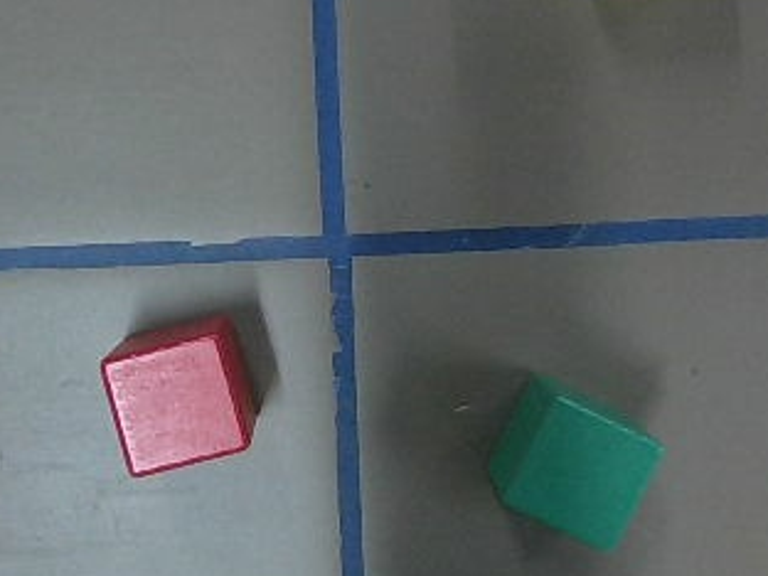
Operator: Toward which side of the frame must the red block at [176, 382] be moved to get to the green block at [574, 464]? Say left or right.
Robot: Right.
Operator: Looking at the gripper camera image, is the red block at [176, 382] narrower than 0.09 metres? (yes/no)
Robot: Yes.
Operator: Would you say the green block at [574, 464] is narrower than 0.14 metres? (yes/no)
Robot: Yes.
